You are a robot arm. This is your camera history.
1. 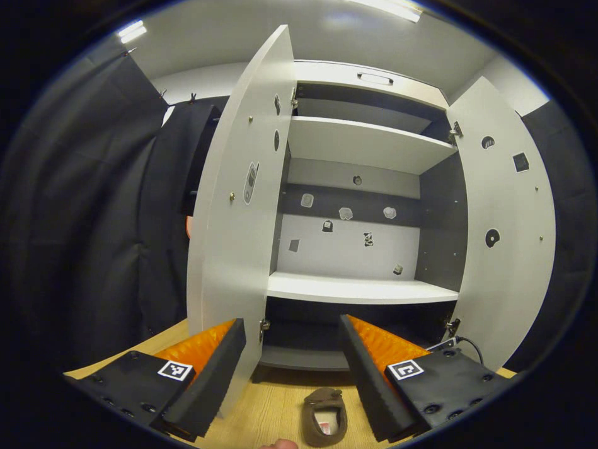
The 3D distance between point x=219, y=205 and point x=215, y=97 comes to 1.181 meters.
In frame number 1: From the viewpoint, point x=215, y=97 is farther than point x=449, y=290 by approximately 0.489 meters.
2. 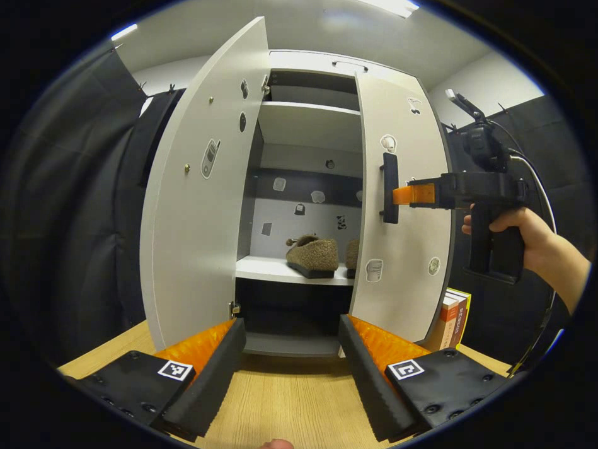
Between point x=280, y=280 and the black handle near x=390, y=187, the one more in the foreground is the black handle near x=390, y=187.
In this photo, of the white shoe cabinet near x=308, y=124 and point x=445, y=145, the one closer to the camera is point x=445, y=145.
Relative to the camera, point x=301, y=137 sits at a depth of 0.621 meters.
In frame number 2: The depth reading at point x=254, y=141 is 0.523 meters.
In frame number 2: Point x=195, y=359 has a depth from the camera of 0.072 meters.
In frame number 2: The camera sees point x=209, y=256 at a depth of 0.248 meters.
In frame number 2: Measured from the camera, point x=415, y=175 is 0.377 meters away.
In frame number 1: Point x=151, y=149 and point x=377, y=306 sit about 1.290 meters from each other.
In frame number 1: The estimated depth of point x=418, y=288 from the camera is 0.459 meters.
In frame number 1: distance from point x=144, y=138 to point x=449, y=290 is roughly 1.412 meters
